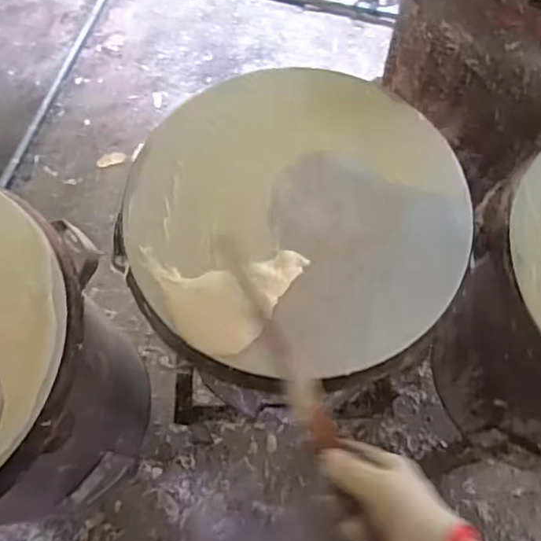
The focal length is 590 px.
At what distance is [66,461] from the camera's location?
0.768 m

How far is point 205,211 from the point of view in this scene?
2.203 feet

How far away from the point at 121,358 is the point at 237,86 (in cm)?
44.6

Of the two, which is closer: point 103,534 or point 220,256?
point 220,256

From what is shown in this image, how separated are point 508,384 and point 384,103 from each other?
1.355ft

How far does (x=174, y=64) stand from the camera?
5.931 ft

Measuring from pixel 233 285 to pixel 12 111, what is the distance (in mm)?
1399

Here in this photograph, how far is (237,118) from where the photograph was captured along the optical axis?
715 millimetres

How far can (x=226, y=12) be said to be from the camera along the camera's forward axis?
1.885 metres

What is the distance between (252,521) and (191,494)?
14.6 centimetres

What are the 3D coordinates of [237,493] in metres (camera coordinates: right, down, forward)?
(-0.072, 0.493, 1.335)

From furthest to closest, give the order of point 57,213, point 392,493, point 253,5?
point 253,5 > point 57,213 > point 392,493

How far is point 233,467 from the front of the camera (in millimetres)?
1354

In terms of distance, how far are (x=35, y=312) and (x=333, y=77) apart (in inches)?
17.72

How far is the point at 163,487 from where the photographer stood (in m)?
1.306

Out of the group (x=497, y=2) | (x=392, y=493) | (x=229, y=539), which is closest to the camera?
(x=392, y=493)

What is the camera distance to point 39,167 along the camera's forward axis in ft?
5.469

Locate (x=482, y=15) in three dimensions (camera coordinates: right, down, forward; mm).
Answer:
(272, -327, 743)

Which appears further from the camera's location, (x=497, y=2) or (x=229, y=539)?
(x=229, y=539)

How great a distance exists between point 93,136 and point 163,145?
108.7 cm

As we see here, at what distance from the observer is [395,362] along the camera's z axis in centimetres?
62.8

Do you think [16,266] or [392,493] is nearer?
[392,493]

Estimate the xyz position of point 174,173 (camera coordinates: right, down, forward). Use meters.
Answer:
(-0.111, -0.114, 0.693)
